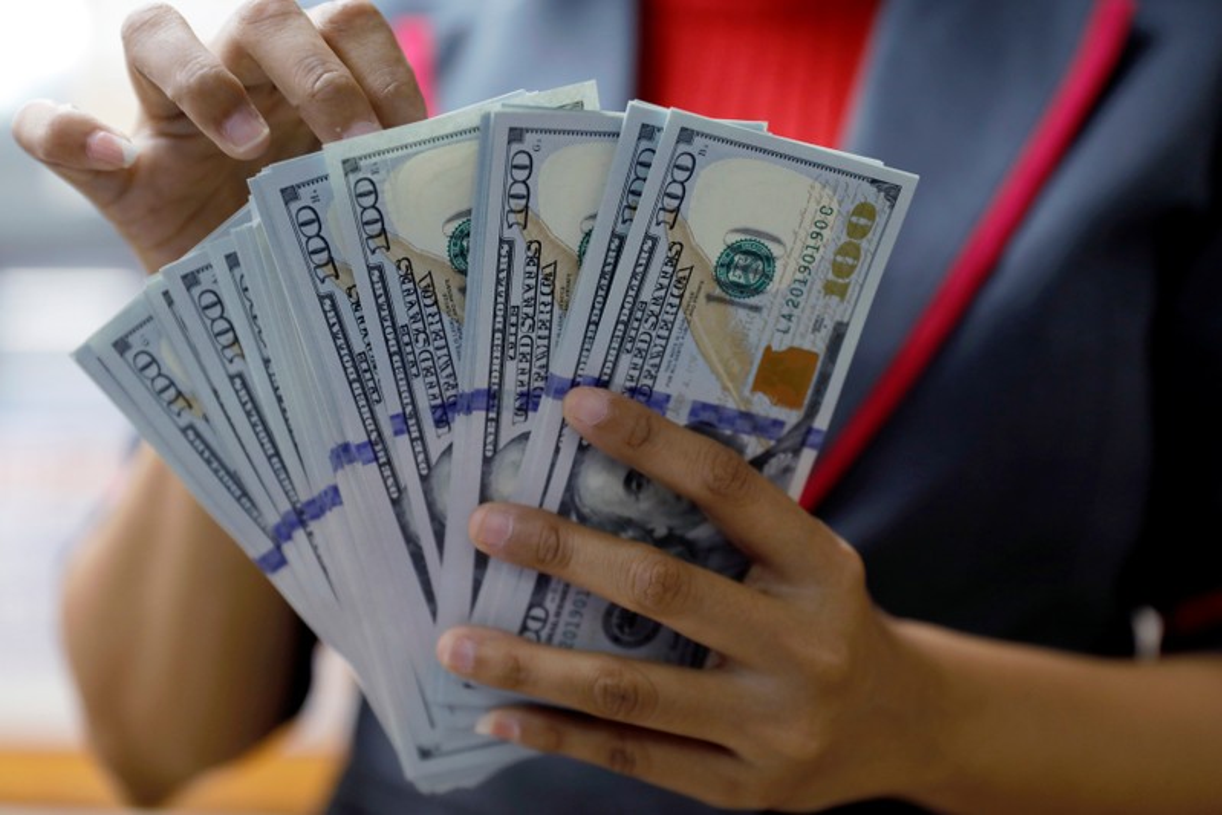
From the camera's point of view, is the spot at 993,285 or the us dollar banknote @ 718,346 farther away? The spot at 993,285.
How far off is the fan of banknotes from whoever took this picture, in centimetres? Approx. 45.3 cm.
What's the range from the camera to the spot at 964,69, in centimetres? Approx. 57.1 cm.
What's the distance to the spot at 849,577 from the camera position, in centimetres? Approx. 45.7 cm.
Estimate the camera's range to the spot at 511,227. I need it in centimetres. Approx. 44.4 cm.
